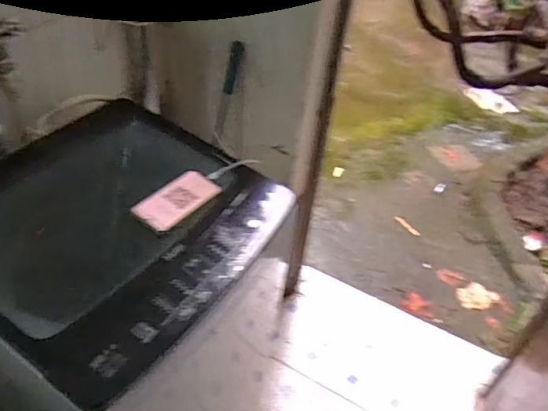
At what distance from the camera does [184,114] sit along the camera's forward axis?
1378 millimetres

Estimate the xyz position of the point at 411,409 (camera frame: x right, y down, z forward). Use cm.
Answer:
(42.4, 63.0, 153.2)

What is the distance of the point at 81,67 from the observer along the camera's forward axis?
1.07 meters

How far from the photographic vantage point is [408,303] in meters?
2.00

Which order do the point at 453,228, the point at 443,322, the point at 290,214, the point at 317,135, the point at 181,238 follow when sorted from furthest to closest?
the point at 453,228 → the point at 443,322 → the point at 317,135 → the point at 290,214 → the point at 181,238

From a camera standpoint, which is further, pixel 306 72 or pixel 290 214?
pixel 306 72

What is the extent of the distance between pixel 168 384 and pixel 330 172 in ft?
5.58

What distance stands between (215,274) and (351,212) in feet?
5.62

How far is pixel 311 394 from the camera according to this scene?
156.8cm

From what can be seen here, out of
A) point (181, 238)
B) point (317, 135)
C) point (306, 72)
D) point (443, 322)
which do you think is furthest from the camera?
point (443, 322)

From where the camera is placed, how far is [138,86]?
4.202 ft

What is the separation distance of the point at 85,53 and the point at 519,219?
2.16m

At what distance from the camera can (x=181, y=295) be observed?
28.27 inches

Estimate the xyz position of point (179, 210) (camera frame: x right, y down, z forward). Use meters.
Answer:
(-0.163, 0.009, 0.822)

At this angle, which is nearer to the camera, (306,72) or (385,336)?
(306,72)

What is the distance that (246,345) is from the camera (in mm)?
1321

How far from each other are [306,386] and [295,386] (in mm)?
34

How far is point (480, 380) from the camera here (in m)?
1.64

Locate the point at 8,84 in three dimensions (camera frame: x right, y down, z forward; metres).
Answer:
(-0.512, -0.234, 0.904)

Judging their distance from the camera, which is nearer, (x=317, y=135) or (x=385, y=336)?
(x=317, y=135)

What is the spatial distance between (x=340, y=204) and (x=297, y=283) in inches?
26.91

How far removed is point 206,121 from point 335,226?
1.14m

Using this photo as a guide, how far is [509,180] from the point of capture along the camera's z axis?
104.41 inches
